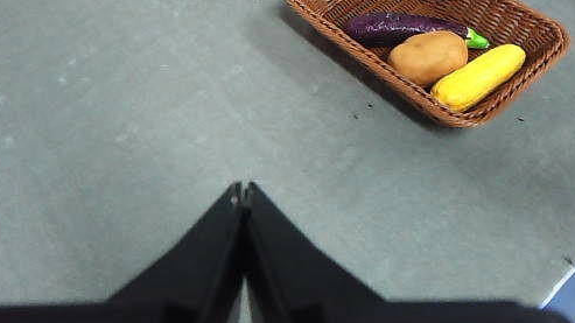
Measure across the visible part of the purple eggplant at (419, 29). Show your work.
Actual span ≈ 15.2 cm
Opposite edges: (346, 28), (475, 31)
Span in the image = sqrt((475 - 346)^2 + (31 - 28)^2) = 129 px
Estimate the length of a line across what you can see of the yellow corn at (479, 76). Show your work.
Actual span ≈ 3.8 cm
Opposite edges: (471, 62), (489, 92)
Span in the image = sqrt((489 - 471)^2 + (92 - 62)^2) = 35 px
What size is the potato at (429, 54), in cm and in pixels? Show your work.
Actual span ≈ 8.3 cm
Opposite edges: (399, 73), (460, 37)
Span in the image = sqrt((460 - 399)^2 + (73 - 37)^2) = 71 px
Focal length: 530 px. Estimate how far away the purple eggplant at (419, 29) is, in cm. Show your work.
Depth = focal length * actual span / span in the image = 530 * 15.2 / 129 = 62.4 cm
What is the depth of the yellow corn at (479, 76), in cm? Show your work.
Depth = focal length * actual span / span in the image = 530 * 3.8 / 35 = 57.5 cm
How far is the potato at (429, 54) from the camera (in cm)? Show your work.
Depth = focal length * actual span / span in the image = 530 * 8.3 / 71 = 62.0 cm
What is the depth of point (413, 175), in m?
0.569
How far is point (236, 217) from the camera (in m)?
0.109
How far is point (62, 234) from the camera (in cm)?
56.5
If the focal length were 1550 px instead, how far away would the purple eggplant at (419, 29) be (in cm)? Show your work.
Depth = focal length * actual span / span in the image = 1550 * 15.2 / 129 = 182.6 cm
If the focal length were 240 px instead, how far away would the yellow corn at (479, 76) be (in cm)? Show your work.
Depth = focal length * actual span / span in the image = 240 * 3.8 / 35 = 26.1 cm
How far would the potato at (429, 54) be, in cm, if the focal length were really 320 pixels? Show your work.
Depth = focal length * actual span / span in the image = 320 * 8.3 / 71 = 37.4 cm
